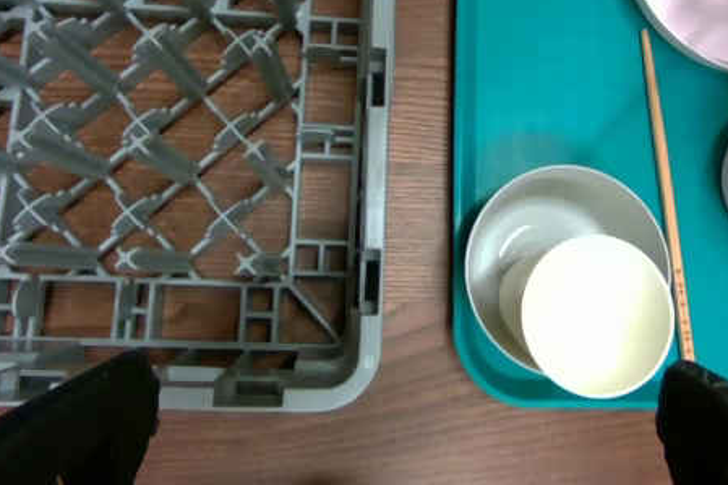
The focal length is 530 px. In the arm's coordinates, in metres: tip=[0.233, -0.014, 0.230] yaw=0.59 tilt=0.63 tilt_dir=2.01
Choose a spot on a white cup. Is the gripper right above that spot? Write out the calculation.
White cup: pixel (597, 313)
Where the gripper would land: (373, 322)
Error right in the picture ≈ 0.108 m
Error up in the picture ≈ 0.003 m
Picture right, in the arm's axes = (cos(yaw), sin(yaw)) = (cos(0.59), sin(0.59)) = (0.831, 0.556)
Picture up, in the arm's axes = (-sin(yaw), cos(yaw)) = (-0.556, 0.831)
Move = error right × picture right + error up × picture up = 0.108 × (0.831, 0.556) + 0.003 × (-0.556, 0.831) = (0.088, 0.063) m
Goal = tip + move = (0.233, -0.014) + (0.088, 0.063) = (0.321, 0.049) m
Distance to move = √(0.088² + 0.063²) = 0.108 m
Lined up (within 0.02 m)? 0.108 ≥ 0.02, so no
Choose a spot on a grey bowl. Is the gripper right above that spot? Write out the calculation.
Grey bowl: pixel (540, 201)
Where the gripper would land: (373, 322)
Error right in the picture ≈ 0.107 m
Error up in the picture ≈ 0.069 m
Picture right, in the arm's axes = (cos(yaw), sin(yaw)) = (cos(0.59), sin(0.59)) = (0.831, 0.556)
Picture up, in the arm's axes = (-sin(yaw), cos(yaw)) = (-0.556, 0.831)
Move = error right × picture right + error up × picture up = 0.107 × (0.831, 0.556) + 0.069 × (-0.556, 0.831) = (0.051, 0.117) m
Goal = tip + move = (0.233, -0.014) + (0.051, 0.117) = (0.284, 0.103) m
Distance to move = √(0.051² + 0.117²) = 0.128 m
Lined up (within 0.02 m)? 0.128 ≥ 0.02, so no
